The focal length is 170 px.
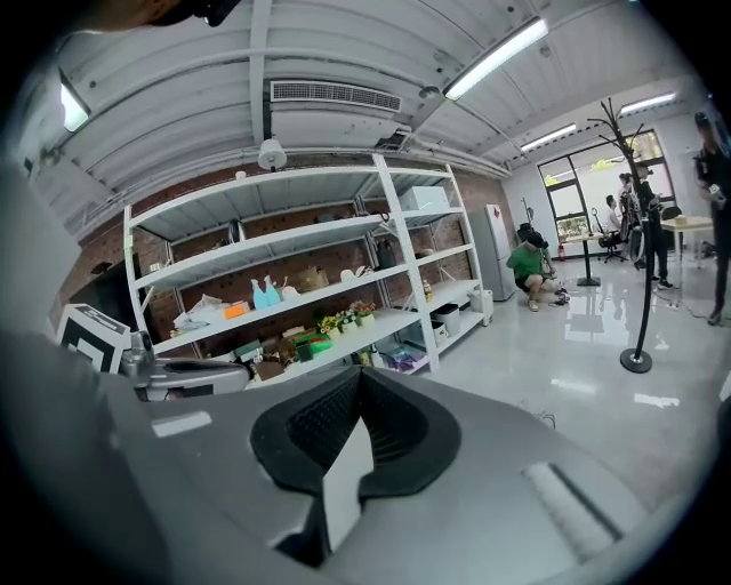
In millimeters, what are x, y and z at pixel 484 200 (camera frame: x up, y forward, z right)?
(1947, 3047, 2562)

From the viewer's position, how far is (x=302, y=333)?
1.365 metres

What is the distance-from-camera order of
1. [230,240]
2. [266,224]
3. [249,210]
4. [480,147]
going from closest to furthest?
[230,240] < [249,210] < [266,224] < [480,147]

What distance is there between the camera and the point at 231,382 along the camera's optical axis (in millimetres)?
127

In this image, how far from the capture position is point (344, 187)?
138.9 cm

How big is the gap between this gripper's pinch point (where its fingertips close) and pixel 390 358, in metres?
1.425

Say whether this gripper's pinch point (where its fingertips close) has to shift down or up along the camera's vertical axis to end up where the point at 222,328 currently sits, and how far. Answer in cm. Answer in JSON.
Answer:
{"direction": "down", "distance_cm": 15.7}

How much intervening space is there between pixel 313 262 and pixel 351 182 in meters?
0.796

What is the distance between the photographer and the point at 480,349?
1437mm

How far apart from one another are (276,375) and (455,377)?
130.2cm

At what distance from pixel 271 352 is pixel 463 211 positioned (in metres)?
2.179

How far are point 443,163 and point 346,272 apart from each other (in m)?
2.792

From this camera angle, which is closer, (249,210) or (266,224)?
(249,210)

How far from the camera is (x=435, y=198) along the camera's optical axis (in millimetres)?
1475

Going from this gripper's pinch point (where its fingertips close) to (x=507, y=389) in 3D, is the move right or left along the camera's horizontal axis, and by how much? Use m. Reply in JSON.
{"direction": "right", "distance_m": 0.977}

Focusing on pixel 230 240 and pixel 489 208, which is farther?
pixel 489 208

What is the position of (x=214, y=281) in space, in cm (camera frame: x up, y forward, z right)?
(7.8, 122.2, -133.0)

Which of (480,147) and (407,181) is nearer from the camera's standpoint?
(407,181)

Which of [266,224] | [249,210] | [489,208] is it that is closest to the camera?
[249,210]

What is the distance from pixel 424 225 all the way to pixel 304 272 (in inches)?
63.83

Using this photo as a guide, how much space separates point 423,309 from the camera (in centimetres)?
132.3

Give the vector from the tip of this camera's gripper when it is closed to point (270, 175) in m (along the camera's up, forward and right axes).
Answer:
(0.761, 0.756, -0.582)

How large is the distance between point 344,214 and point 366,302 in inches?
37.51

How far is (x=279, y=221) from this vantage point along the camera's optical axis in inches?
56.96

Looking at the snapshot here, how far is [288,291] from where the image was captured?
102.0 centimetres

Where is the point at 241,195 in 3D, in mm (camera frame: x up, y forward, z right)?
(651, 945, -855)

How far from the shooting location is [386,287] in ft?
5.999
